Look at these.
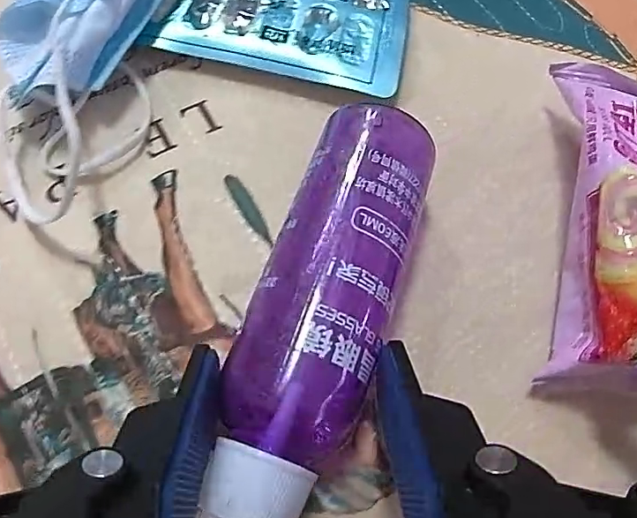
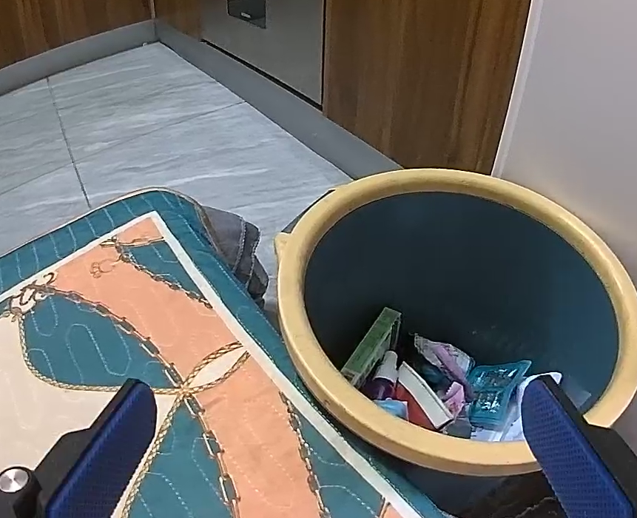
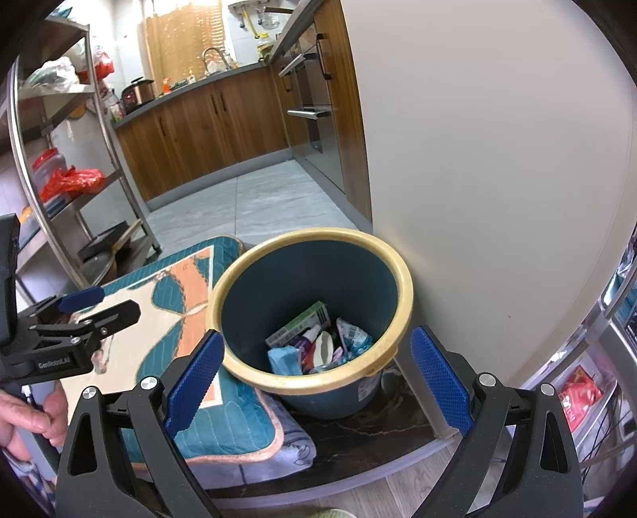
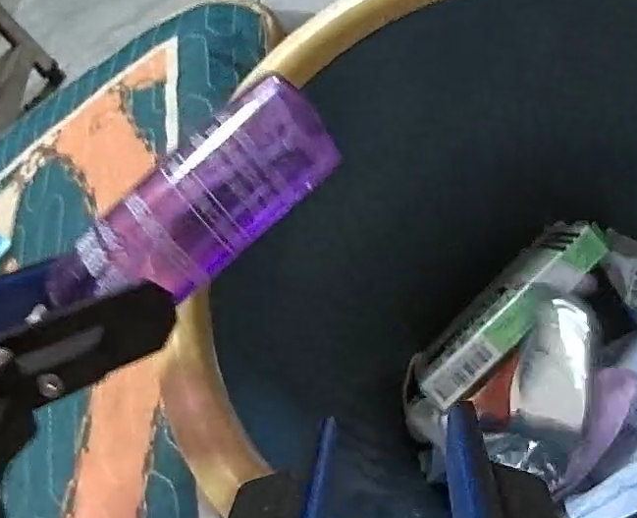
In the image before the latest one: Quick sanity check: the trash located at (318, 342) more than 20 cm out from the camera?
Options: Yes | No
Yes
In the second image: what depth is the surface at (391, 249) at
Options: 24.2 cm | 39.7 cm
39.7 cm
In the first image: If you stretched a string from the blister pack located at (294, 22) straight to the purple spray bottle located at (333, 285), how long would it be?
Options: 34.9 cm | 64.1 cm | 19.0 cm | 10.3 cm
10.3 cm
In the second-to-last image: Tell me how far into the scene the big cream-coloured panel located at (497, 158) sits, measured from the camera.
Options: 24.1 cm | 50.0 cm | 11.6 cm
11.6 cm
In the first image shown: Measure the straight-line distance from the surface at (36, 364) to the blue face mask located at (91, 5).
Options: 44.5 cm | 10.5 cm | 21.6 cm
10.5 cm
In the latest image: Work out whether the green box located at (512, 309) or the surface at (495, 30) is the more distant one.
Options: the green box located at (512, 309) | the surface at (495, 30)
the green box located at (512, 309)
